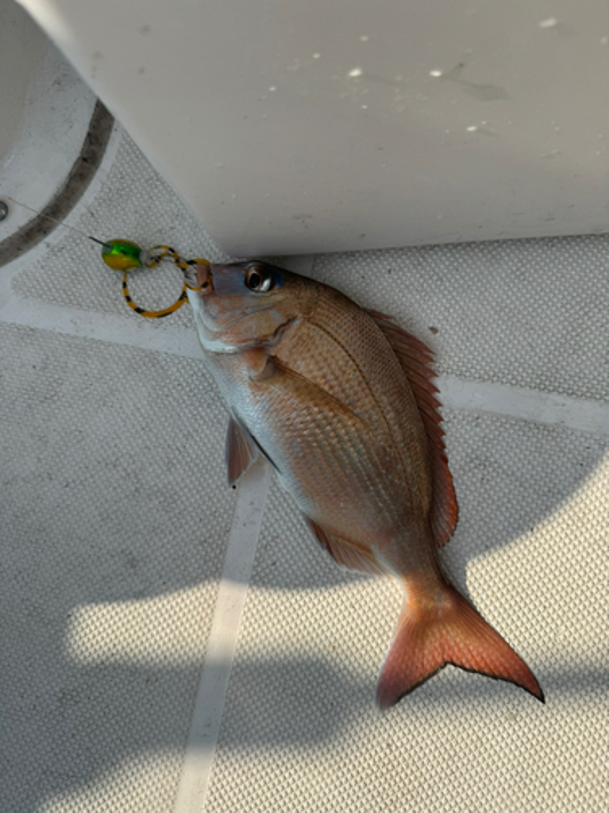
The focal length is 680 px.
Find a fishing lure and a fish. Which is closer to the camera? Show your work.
Fishing lure: pixel (150, 260), depth: about 41.9 cm
Fish: pixel (351, 452), depth: about 36.8 cm
Compare the depths: 36.8 < 41.9
Answer: fish
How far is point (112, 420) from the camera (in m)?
0.418
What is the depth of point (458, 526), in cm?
39.6
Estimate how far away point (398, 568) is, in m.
0.375
